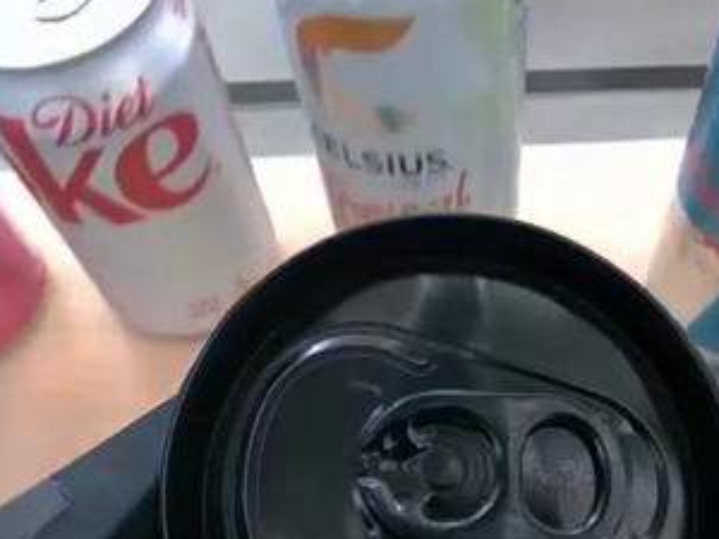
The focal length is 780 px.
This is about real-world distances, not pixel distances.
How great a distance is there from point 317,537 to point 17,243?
235 millimetres

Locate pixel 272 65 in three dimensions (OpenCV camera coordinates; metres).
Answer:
(-0.213, -0.501, 1.932)

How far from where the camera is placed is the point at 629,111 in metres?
1.68

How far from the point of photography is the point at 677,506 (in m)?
0.08

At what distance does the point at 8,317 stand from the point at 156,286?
7.2 cm

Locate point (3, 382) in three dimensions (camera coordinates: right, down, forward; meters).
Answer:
(-0.129, 0.041, 0.282)

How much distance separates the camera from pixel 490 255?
0.315ft

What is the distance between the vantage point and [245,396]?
0.306ft

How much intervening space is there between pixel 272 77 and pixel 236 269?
171.6 cm

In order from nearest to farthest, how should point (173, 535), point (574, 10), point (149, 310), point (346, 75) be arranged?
point (173, 535) < point (346, 75) < point (149, 310) < point (574, 10)

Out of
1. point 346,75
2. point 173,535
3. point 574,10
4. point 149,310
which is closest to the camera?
point 173,535

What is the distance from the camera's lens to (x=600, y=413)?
0.287ft

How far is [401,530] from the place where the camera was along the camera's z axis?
8.3cm

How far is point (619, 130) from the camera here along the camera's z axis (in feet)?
5.42

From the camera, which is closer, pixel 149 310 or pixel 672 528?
pixel 672 528

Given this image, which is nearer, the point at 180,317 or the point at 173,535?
the point at 173,535

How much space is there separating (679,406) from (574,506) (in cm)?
1.7

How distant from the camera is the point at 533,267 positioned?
0.10 m

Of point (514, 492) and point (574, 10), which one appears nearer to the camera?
point (514, 492)

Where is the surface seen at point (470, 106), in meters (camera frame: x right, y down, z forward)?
(0.025, -0.036, 0.173)

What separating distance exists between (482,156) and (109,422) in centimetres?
16.2

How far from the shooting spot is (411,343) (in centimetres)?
9.5
